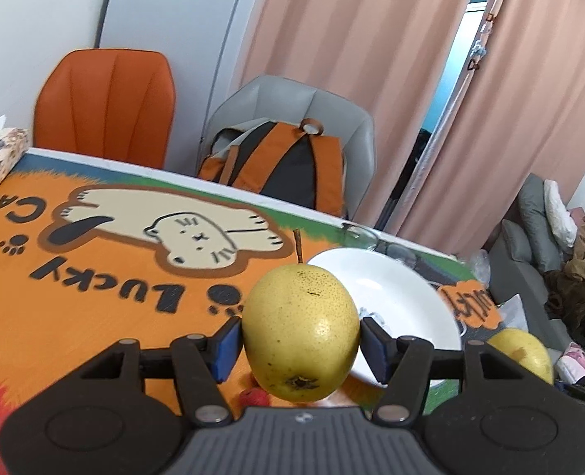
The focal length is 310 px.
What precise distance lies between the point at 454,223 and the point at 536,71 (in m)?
1.135

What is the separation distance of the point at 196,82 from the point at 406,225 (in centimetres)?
141.1

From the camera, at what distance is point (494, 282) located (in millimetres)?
1694

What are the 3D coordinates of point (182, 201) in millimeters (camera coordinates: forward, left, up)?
(444, 165, 55)

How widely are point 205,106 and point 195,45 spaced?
228mm

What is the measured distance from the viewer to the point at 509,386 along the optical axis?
5.7cm

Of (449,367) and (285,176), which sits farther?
(285,176)

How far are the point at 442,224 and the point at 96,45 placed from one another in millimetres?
2034

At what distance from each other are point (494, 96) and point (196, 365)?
1842 mm

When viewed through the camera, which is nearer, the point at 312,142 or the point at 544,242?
the point at 312,142

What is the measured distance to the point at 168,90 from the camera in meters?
0.841

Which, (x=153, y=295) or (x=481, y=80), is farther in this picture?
(x=481, y=80)

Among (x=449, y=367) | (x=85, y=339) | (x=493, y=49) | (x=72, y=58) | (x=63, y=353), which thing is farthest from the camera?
(x=493, y=49)

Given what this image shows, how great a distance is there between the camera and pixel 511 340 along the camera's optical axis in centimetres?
17.2

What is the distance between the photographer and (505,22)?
1036mm

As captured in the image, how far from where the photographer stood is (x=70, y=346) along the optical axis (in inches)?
8.29

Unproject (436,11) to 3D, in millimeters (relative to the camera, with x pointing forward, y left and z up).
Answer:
(1110, -700, 1136)

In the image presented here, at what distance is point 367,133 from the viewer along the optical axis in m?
0.797

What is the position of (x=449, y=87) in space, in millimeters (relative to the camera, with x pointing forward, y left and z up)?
(1385, -841, 829)

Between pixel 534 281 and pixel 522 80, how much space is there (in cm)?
119.7

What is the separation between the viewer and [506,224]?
174.3cm

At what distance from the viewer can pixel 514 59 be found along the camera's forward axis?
1151mm

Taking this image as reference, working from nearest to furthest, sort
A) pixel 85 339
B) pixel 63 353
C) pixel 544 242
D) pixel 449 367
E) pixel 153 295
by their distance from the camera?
pixel 449 367, pixel 63 353, pixel 85 339, pixel 153 295, pixel 544 242
